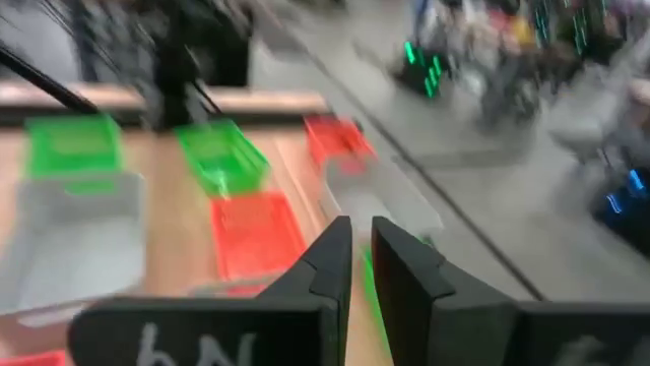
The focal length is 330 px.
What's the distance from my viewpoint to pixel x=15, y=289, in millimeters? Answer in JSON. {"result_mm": 363}
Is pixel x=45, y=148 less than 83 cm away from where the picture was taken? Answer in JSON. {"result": true}
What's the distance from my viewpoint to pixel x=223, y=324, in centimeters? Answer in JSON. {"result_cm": 3.4}
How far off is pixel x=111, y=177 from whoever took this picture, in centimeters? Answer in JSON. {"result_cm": 45.1}
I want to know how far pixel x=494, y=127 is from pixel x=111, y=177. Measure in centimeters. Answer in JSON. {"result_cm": 308.0}
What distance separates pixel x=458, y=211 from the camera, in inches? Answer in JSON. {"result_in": 72.2}
